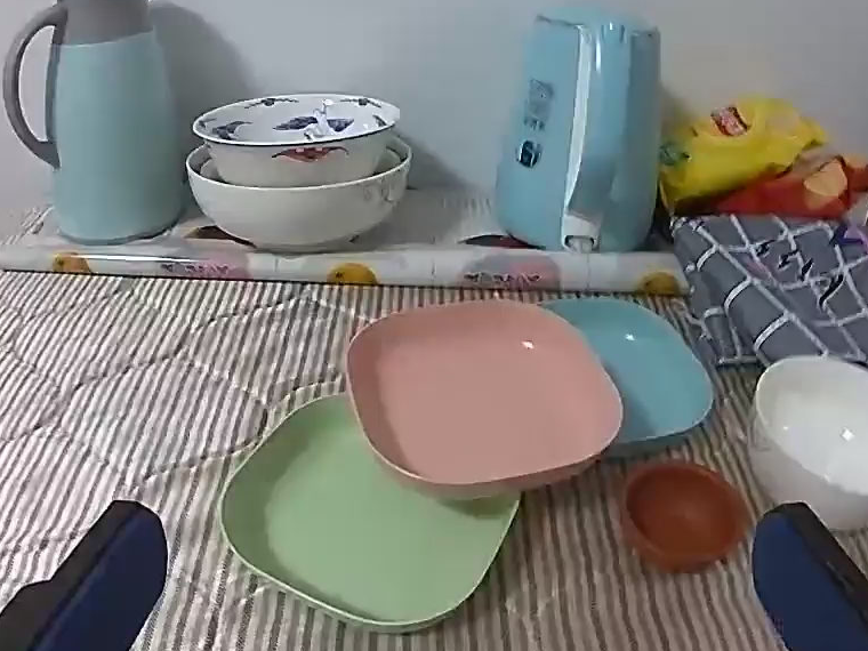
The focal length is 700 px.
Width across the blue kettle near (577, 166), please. 0.129 m.
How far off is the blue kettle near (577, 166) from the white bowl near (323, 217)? 0.201 m.
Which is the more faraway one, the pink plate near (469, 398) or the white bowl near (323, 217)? The white bowl.
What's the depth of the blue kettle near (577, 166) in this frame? 0.537 m.
